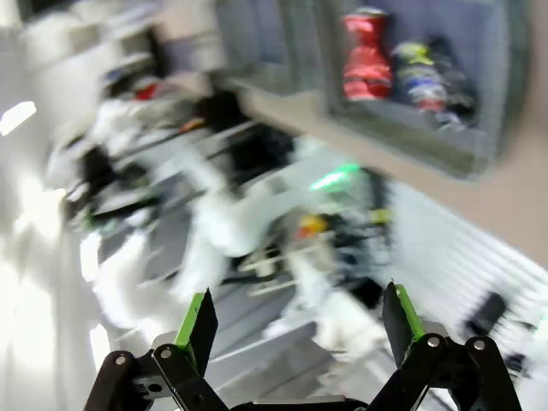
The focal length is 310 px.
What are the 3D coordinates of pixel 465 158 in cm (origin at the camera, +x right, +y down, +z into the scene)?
(23.6, -6.7, 32.8)

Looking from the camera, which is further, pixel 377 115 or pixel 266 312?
pixel 266 312

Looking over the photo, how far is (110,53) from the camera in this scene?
478.7cm

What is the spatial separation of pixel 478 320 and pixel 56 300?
3.113m

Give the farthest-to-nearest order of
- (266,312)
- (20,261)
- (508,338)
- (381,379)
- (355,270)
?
(266,312), (20,261), (355,270), (381,379), (508,338)

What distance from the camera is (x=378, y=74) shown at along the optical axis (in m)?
0.378

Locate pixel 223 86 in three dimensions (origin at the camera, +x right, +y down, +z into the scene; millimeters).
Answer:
(-286, -758, 1769)

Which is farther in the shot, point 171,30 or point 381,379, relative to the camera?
point 171,30

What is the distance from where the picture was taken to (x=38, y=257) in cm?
241.9

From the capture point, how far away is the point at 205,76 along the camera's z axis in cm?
166.7

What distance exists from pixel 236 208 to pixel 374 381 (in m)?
0.699

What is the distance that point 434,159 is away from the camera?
13.34 inches

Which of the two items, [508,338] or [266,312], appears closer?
[508,338]

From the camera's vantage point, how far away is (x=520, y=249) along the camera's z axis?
0.321m

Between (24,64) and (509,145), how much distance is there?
6.277 m

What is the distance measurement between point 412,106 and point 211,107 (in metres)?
1.497

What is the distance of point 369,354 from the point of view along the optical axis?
926 millimetres

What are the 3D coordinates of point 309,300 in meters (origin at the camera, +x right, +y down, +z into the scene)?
(0.154, 0.355, 1.241)

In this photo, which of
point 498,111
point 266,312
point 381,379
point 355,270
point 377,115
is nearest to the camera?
point 498,111

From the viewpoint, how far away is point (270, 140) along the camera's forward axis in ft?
9.417

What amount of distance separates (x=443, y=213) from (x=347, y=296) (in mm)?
508

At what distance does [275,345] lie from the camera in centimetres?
298.5

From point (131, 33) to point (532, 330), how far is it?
6.445 m
